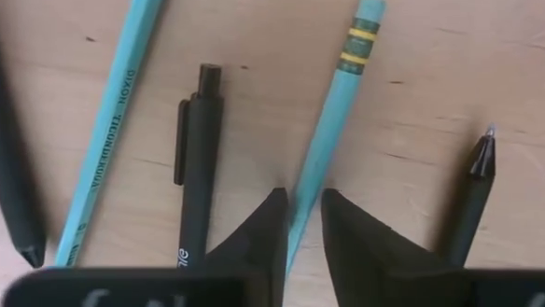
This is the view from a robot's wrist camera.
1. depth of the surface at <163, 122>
The depth is 90mm.
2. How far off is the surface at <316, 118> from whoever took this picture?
It's roughly 88mm from the lens.
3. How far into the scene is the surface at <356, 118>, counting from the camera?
Close to 88mm.
